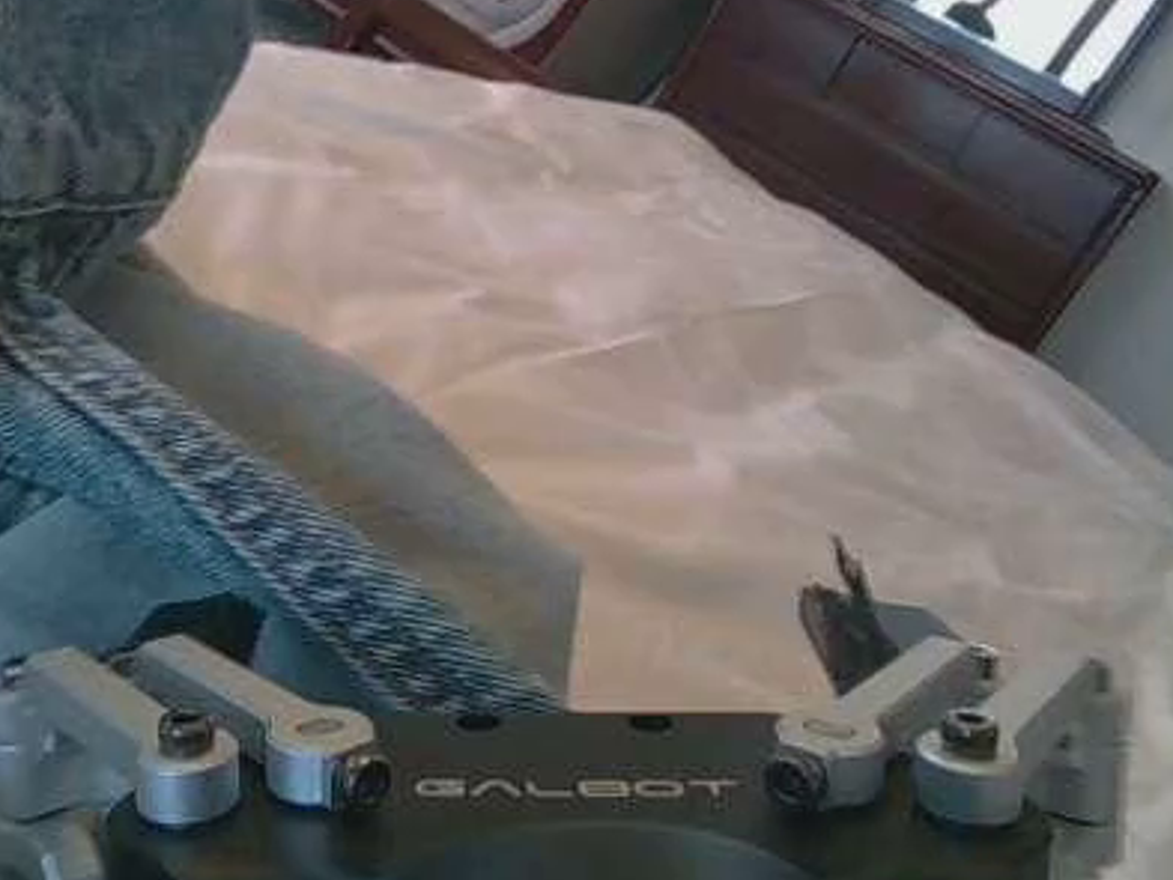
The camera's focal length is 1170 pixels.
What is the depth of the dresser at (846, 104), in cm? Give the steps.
Physical span ~ 112.6 cm
Endpoints: (708, 16), (1096, 264)
Span in pixels = sqrt((1096 - 708)**2 + (264 - 16)**2) = 460 px
Distance = focal length * physical span / span in pixels = 1170 * 112.6 / 460 = 286.4 cm
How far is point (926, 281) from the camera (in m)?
2.838
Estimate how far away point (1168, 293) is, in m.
3.009
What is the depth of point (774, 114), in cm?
300.4
